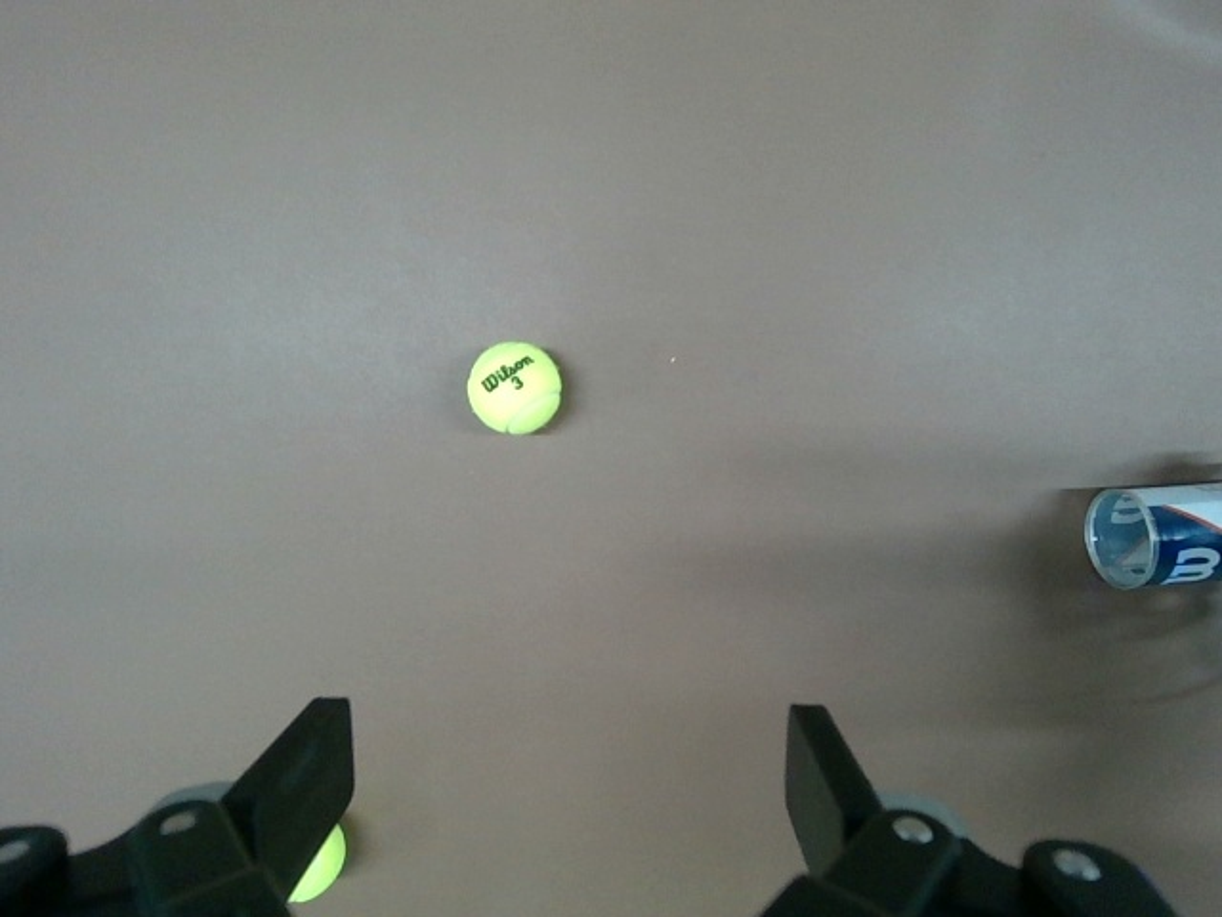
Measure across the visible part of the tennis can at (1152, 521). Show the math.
Real span ≈ 7.1 cm
Edge pixels: (1151, 487), (1156, 585)
Span in the image = √((1156 - 1151)² + (585 - 487)²) = 98 px
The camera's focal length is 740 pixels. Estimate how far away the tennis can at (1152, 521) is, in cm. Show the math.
Distance from the camera = focal length × real span / span in the image = 740 × 7.1 / 98 = 53.6 cm
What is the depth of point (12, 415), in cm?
59.0
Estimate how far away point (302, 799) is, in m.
0.13
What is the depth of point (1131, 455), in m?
0.59
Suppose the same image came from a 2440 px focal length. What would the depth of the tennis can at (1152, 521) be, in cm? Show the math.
Distance from the camera = focal length × real span / span in the image = 2440 × 7.1 / 98 = 176.8 cm
